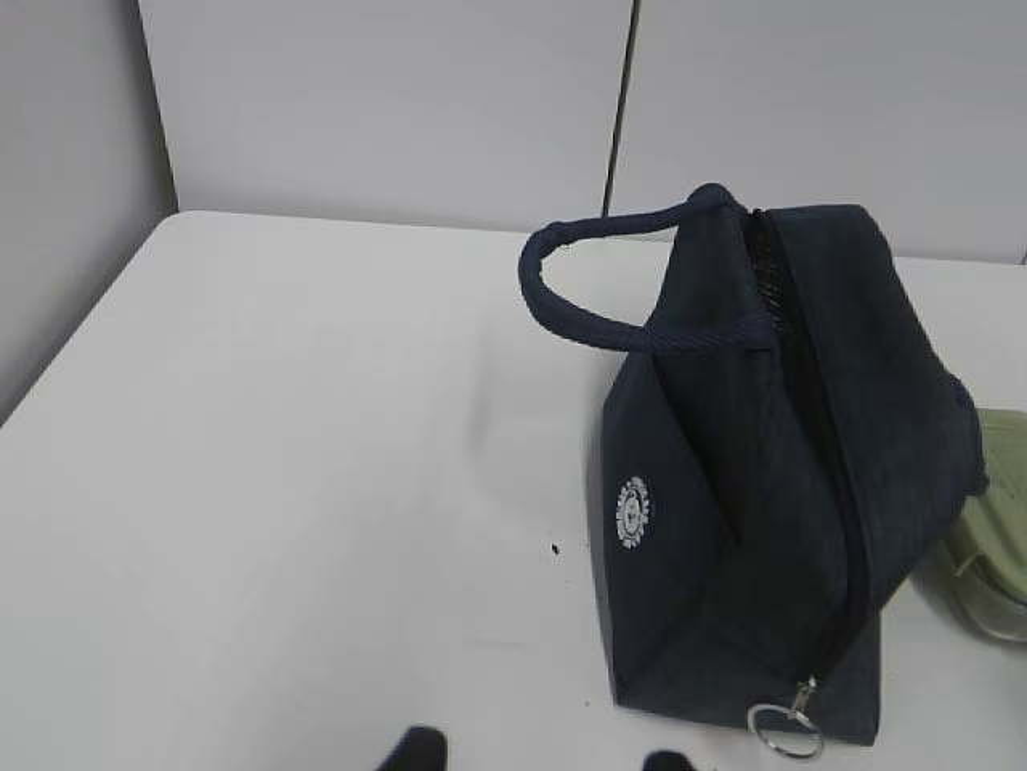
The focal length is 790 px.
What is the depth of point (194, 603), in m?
0.46
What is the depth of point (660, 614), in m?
0.38
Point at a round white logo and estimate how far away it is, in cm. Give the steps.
Location: (633, 501)
Edges: (633, 477), (633, 548)
Apparent size = 548 - 477 = 71 px
True size ≈ 3.8 cm
Depth = focal length · true size / apparent size = 790 · 3.8 / 71 = 42.3 cm
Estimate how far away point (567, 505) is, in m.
0.51
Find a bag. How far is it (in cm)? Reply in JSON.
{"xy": [790, 440], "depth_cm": 32.6}
